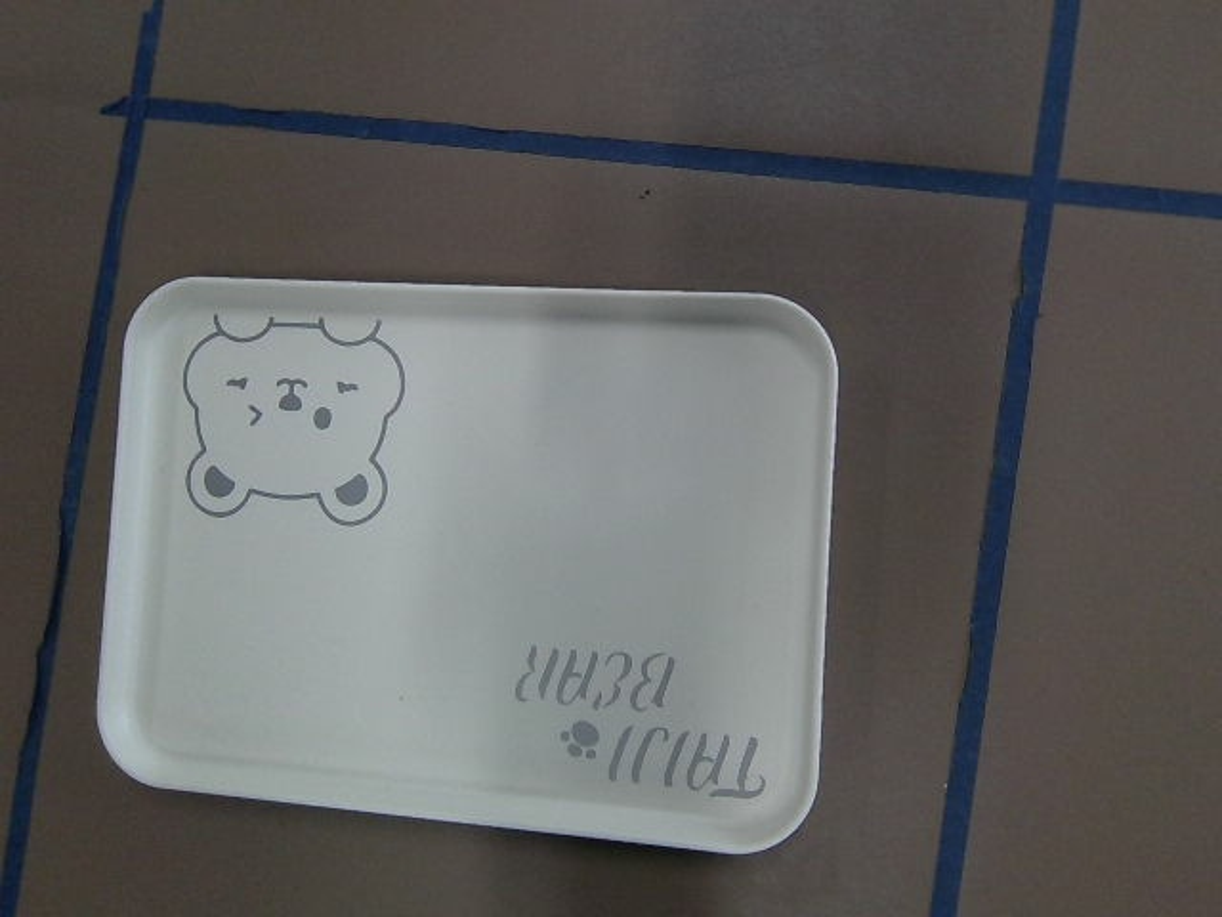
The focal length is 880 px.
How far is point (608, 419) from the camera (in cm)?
37.4
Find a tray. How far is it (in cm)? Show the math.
Pixel: (468, 553)
Edges: (111, 542), (826, 577)
Apparent span = sqrt((826 - 111)^2 + (577 - 542)^2) = 716 px
Real span: about 31.2 cm
Distance from the camera = focal length * real span / apparent span = 880 * 31.2 / 716 = 38.3 cm
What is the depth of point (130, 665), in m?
0.39
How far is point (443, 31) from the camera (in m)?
0.39
